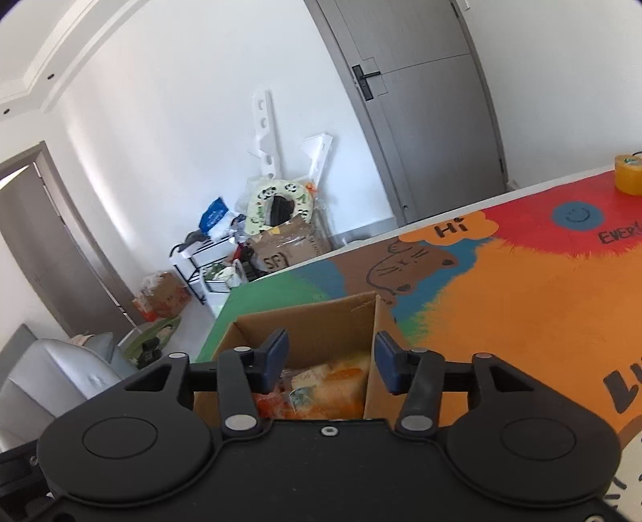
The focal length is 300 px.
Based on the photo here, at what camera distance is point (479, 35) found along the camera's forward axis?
44.70 inches

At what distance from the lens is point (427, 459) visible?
0.149 ft

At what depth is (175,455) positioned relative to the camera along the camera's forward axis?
0.042 meters

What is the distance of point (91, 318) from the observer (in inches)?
79.59

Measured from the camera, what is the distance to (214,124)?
1662mm

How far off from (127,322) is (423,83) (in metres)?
3.045

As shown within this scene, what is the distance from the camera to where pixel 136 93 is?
59.82 inches

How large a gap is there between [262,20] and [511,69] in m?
1.402

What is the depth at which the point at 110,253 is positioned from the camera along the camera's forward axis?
213.2 cm

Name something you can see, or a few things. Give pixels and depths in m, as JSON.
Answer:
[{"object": "brightly painted desk", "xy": [521, 301], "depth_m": 0.277}]

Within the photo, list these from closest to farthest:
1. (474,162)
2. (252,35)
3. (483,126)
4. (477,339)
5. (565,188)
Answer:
(477,339) < (565,188) < (252,35) < (483,126) < (474,162)

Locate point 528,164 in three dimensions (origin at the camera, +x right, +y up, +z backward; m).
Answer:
(1.108, 0.560, -1.337)

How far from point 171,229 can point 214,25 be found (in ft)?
5.029

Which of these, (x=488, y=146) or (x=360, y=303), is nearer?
(x=360, y=303)

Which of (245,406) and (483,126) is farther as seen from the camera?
(483,126)

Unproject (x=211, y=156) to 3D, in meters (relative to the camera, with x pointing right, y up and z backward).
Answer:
(-0.775, 0.716, -1.778)

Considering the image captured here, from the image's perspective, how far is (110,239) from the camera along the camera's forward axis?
2.118 metres

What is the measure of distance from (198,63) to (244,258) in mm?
1351
